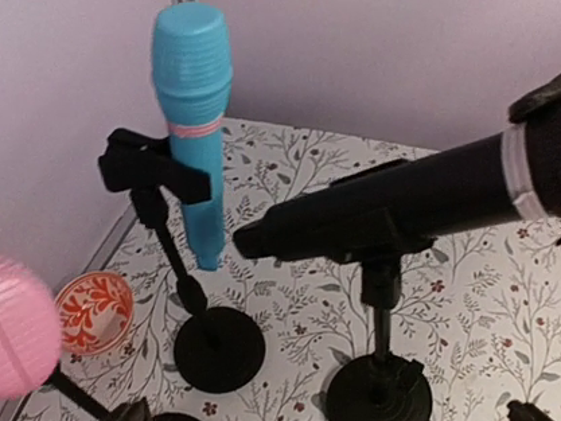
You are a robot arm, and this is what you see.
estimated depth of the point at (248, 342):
52.0 centimeters.
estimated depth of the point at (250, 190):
70.1 centimeters.
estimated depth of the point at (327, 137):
76.7 centimeters.
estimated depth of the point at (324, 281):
57.9 centimeters.
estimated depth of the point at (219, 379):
49.3 centimeters.
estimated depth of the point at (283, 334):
53.5 centimeters.
